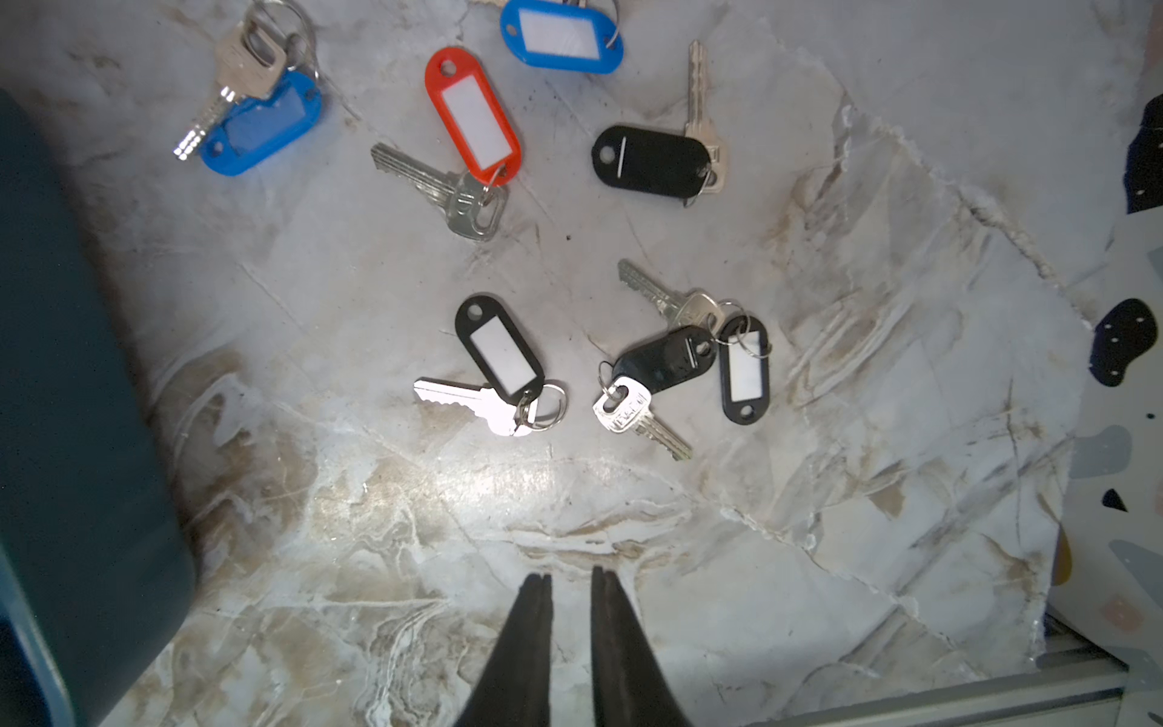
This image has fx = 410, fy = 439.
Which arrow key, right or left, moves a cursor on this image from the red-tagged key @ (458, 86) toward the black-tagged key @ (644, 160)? right
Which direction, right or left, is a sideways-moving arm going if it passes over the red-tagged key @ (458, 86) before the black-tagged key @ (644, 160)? right
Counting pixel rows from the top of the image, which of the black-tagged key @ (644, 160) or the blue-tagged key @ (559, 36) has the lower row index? the blue-tagged key
